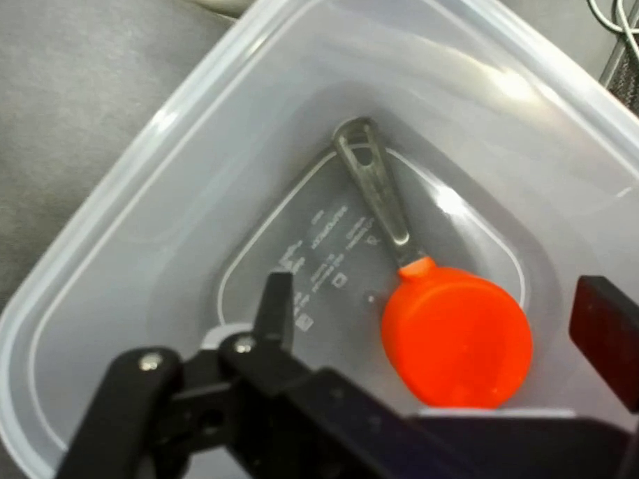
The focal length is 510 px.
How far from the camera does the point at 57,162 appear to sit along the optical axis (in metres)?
0.226

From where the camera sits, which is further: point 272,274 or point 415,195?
point 415,195

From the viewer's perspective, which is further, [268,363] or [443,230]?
[443,230]

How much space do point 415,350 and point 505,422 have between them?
9.2cm

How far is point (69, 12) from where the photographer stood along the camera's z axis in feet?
0.729

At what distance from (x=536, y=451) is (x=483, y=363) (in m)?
0.100

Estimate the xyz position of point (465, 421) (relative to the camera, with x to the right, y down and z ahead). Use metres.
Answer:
(0.026, 0.033, 0.092)

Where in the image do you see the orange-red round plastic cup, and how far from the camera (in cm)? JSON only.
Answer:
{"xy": [456, 337], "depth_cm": 18.3}

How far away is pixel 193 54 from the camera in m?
0.221

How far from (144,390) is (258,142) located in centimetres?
13.4

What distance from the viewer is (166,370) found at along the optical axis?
103 mm

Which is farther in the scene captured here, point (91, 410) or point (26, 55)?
point (26, 55)

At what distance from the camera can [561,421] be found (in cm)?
9.2

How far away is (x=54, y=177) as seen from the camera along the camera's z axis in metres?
0.227

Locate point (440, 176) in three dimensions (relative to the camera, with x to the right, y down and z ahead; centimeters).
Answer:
(5.3, -2.8, 22.1)

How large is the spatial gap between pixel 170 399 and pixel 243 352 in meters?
0.017

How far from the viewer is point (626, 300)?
0.134 meters

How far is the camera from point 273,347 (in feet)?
0.371
